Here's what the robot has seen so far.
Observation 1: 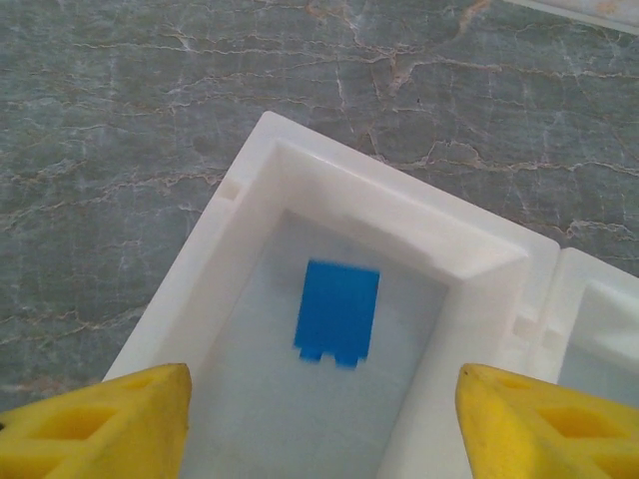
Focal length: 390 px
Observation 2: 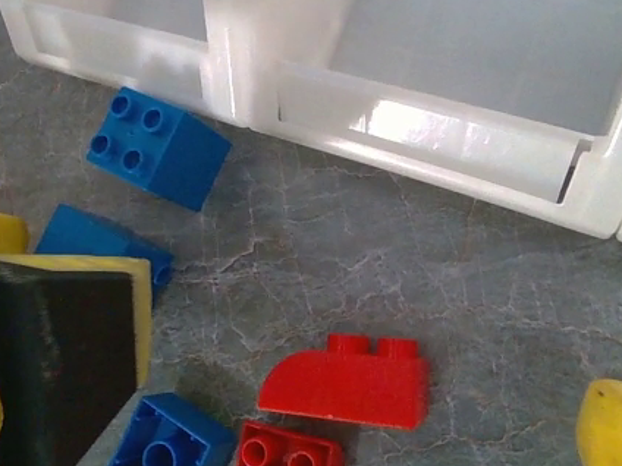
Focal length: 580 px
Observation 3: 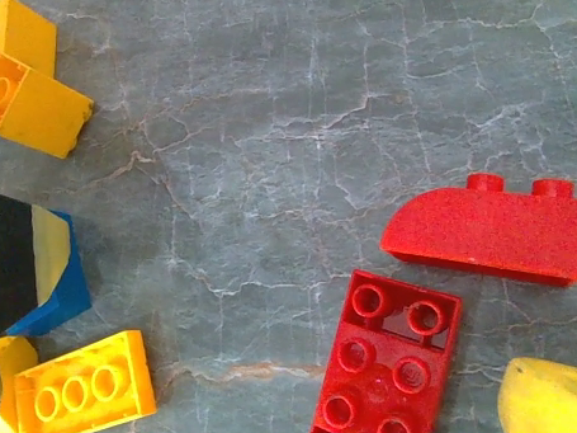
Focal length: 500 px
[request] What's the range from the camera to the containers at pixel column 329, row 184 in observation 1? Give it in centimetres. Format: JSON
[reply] {"estimate_cm": 16.2}
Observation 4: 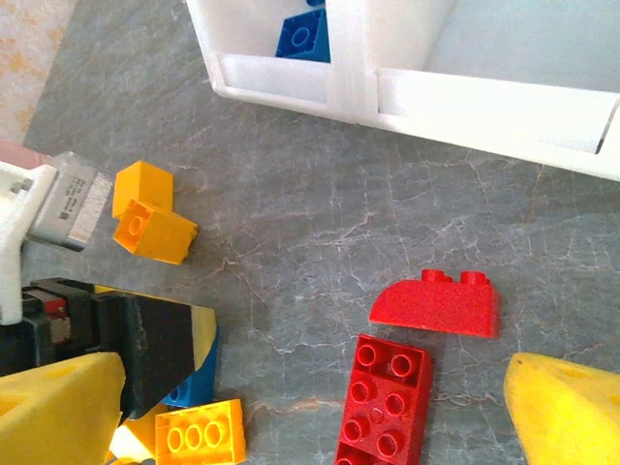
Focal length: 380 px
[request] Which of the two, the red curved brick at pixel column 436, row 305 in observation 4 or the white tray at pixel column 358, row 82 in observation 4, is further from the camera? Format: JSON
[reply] {"estimate": "white tray"}
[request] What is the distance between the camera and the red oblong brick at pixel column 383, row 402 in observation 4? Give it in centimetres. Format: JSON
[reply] {"estimate_cm": 16.1}
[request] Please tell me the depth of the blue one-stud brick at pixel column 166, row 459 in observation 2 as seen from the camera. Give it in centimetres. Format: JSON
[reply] {"estimate_cm": 20.1}
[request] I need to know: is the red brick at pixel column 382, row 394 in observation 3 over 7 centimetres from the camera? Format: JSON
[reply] {"estimate": true}
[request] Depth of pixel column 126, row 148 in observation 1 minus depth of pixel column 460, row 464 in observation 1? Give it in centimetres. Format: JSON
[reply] {"estimate_cm": 10.8}
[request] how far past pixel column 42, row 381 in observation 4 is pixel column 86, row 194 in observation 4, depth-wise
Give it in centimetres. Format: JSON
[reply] {"estimate_cm": 10.1}
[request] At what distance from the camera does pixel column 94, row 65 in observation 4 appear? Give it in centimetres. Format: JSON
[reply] {"estimate_cm": 45.7}
